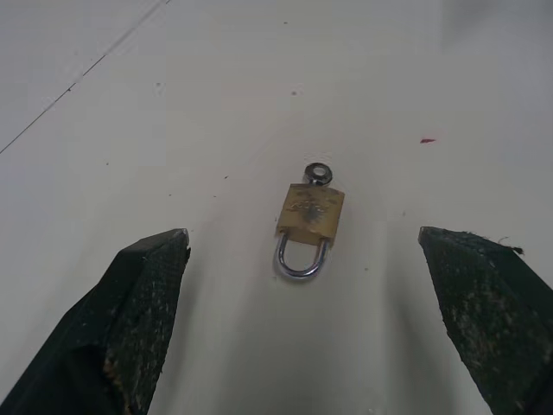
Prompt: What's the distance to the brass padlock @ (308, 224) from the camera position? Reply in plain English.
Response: The brass padlock @ (308, 224) appears at a camera distance of 12.8 cm.

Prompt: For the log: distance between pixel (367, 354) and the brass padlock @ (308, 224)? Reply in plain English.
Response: A string stretched from pixel (367, 354) to the brass padlock @ (308, 224) would measure 4.8 cm.

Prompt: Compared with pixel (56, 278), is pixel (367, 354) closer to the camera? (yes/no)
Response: Yes.

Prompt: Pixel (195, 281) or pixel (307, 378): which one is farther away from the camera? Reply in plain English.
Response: Of pixel (195, 281) and pixel (307, 378), the more remote from the camera is pixel (195, 281).

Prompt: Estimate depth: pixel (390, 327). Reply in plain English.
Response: Pixel (390, 327) is at a depth of 11.2 cm.

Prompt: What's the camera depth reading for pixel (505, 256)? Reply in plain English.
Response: The depth of pixel (505, 256) is 7.2 cm.

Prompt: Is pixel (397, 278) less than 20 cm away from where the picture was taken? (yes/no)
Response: Yes.

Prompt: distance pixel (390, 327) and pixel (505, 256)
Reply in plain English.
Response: The Euclidean distance from pixel (390, 327) to pixel (505, 256) measures 5.1 cm.

